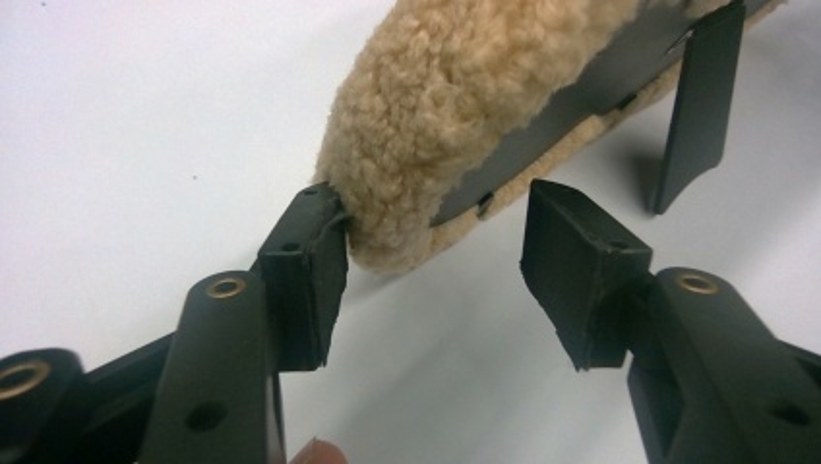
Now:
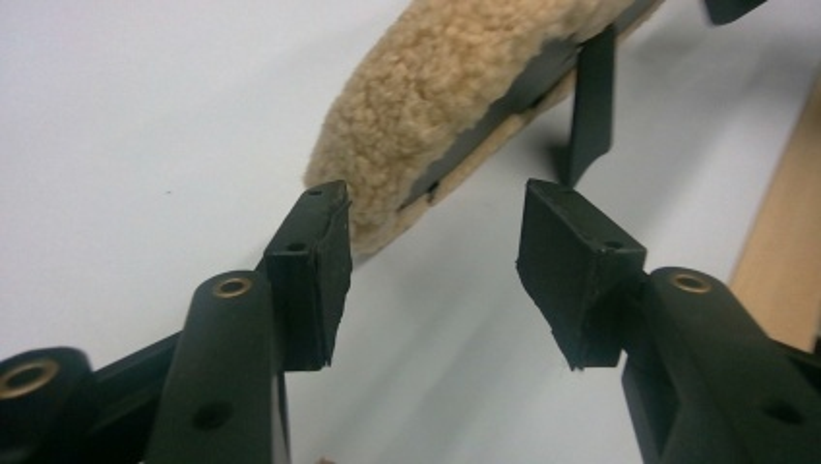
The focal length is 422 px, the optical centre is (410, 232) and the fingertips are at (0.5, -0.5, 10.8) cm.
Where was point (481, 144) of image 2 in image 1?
[550, 149]
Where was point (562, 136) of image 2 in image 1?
[656, 146]
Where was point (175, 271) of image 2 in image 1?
[191, 268]
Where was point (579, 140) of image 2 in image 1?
[678, 151]
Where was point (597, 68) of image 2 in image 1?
[711, 57]
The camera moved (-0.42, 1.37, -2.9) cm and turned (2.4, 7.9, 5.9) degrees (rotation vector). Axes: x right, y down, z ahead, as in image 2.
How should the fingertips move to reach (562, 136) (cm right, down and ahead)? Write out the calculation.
Same point in image 1: (656, 146)
Lens distortion: small
With the camera's turn undone = (656, 146) rotated by (-2.4, -7.9, -5.9) degrees = (574, 149)
Disparity in y = 149 - 136 = 13 px
Pixels from centre = 149 - 232 = -83 px
Depth = (focal length * move down - pixels from centre * move ahead) / disparity = (422 * 1.37 - (-83) * (-2.9)) / 13 = (578.14 - 240.7) / 13 = 337.44 / 13 = 26.0 cm
Right of the camera = (x - centre x) * depth / focal length = (562 - 410) * 26.0 / 422 = 9.4 cm
Down from the camera = (y - centre y) * depth / focal length = (136 - 232) * 26.0 / 422 = -5.9 cm
Offset = (right, down, depth) - fingertips = (9.4, -5.9, 26.0) - (0.5, -0.5, 10.8) = (8.9, -5.4, 15.2) cm
Would closing now pinch that exact spot? no
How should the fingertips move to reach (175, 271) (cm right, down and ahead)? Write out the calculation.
Same point in image 1: (191, 268)
Lens distortion: small
With the camera's turn undone = (191, 268) rotated by (-2.4, -7.9, -5.9) degrees = (116, 317)
Disparity in x = 116 - 175 = -59 px
Pixels from centre = 116 - 410 = -294 px
Depth = (focal length * move right - pixels from centre * move ahead) / disparity = (422 * (-0.42) - (-294) * (-2.9)) / (-59) = (-177.24 - 852.6) / (-59) = -1029.84 / (-59) = 17.5 cm
Right of the camera ≈ -9.9 cm
Down from the camera ≈ 1.6 cm
Offset = (right, down, depth) - fingertips = (-9.9, 1.6, 17.5) - (0.5, -0.5, 10.8) = (-10.4, 2.1, 6.7) cm
Would closing now pinch that exact spot? no
